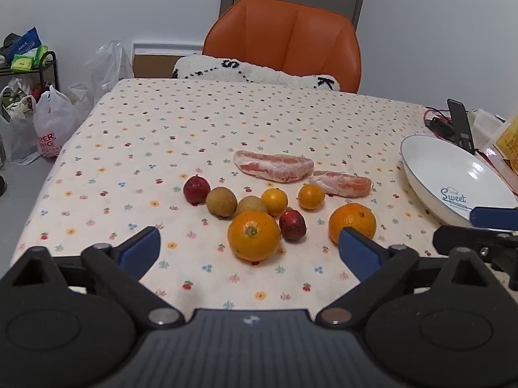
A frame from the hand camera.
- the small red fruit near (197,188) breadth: 23 mm
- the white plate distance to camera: 358 mm
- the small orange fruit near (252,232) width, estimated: 38 mm
